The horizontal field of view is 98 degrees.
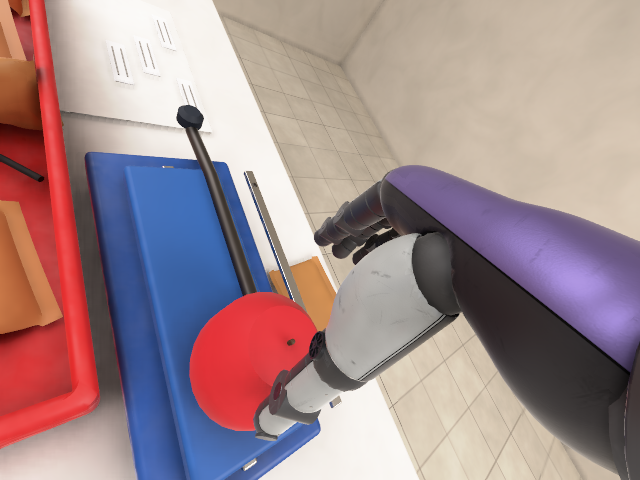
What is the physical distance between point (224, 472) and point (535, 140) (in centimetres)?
263.8

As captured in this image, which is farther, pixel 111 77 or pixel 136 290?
pixel 111 77

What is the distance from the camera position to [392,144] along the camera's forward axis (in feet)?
9.71

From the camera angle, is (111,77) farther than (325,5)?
No

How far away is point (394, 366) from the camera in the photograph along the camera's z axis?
159.7 cm

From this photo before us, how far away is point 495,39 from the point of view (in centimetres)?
217.4

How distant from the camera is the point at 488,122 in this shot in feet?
7.45

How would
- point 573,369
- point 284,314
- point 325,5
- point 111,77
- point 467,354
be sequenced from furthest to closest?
point 325,5 → point 467,354 → point 111,77 → point 284,314 → point 573,369

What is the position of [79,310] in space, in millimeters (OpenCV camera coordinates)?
(-242, 71, 278)

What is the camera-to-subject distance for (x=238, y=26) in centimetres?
249.2

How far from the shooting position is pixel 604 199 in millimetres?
1821

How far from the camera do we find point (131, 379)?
1.028 feet

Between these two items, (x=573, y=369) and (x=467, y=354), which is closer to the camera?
(x=573, y=369)

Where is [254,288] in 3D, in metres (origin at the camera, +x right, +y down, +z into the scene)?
(-0.095, 0.070, 0.402)

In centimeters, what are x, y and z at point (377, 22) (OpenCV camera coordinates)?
(61.0, -230.6, 293.7)

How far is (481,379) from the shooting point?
1.98 m

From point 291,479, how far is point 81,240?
48.2cm

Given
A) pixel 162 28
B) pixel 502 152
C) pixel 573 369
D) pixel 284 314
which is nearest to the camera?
pixel 573 369

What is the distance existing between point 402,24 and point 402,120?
90.6 centimetres

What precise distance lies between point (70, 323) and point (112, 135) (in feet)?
1.35

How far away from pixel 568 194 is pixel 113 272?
102.13 inches

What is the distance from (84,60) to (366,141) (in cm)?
249.9

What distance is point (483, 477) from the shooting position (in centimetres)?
156.5
